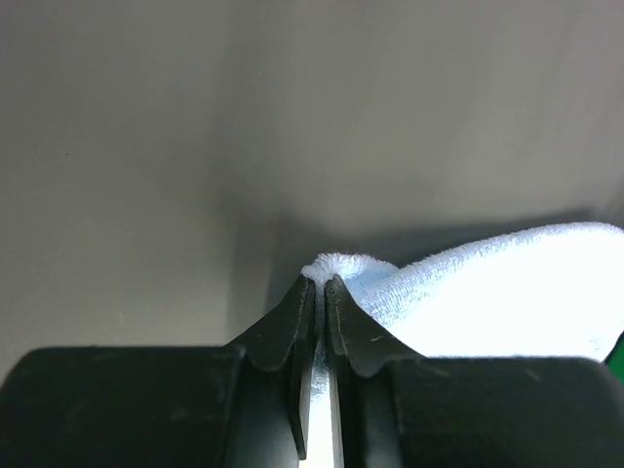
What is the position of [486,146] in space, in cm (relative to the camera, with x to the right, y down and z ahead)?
(8.8, -4.6, 19.7)

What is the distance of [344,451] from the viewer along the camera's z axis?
72 millimetres

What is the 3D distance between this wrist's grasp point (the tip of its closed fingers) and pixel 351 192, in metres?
0.045

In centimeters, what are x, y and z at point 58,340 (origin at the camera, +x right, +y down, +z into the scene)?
(-9.1, 3.8, 13.3)

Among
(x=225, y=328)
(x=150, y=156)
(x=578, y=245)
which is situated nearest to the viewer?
(x=150, y=156)

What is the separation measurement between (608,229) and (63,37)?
1.066ft

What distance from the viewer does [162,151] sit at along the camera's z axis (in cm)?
12.5

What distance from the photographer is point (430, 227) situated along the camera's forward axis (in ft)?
0.663

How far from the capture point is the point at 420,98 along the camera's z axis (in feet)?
0.542

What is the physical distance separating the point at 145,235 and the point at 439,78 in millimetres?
136

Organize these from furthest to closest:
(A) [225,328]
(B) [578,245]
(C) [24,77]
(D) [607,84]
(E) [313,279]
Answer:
(B) [578,245] → (D) [607,84] → (A) [225,328] → (E) [313,279] → (C) [24,77]

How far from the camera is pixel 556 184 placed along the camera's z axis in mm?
243

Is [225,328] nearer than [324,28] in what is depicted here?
No

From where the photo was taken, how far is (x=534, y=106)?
203 mm

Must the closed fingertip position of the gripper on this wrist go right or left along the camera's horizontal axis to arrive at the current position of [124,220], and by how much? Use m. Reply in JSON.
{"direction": "left", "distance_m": 0.066}

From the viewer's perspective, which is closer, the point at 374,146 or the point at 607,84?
the point at 374,146

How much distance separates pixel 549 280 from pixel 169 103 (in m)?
0.250

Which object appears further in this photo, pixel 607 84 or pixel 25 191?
pixel 607 84

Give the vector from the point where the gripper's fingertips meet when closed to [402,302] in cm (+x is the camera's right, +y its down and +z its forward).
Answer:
(3.7, 1.1, 2.2)

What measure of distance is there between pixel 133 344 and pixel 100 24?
0.111 metres

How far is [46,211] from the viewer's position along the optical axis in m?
0.116

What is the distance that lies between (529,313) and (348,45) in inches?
8.40

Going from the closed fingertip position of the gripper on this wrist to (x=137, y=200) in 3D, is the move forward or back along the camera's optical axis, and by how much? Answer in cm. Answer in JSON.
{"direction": "back", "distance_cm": 2.2}

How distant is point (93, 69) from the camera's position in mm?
107

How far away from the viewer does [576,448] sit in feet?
0.095

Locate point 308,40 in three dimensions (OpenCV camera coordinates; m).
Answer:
(-0.003, -0.068, 0.132)
